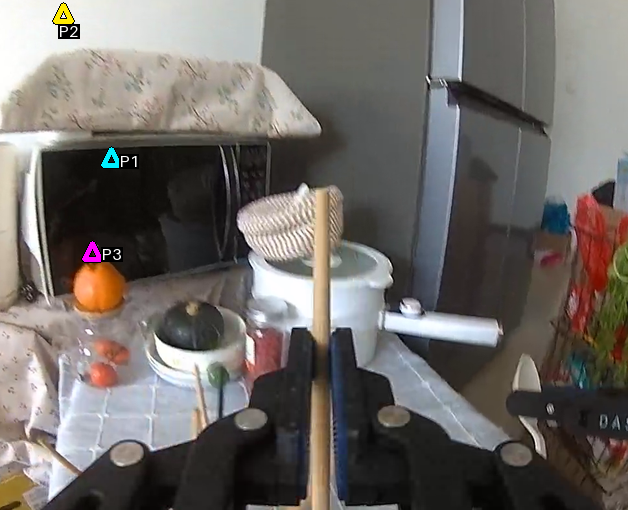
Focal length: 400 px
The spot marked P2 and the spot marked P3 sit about 59.0 centimeters from each other.
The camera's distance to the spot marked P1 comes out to 56.4 centimeters.
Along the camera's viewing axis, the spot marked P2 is 65.9 centimeters out.
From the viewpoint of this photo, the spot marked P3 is 58.4 centimeters away.
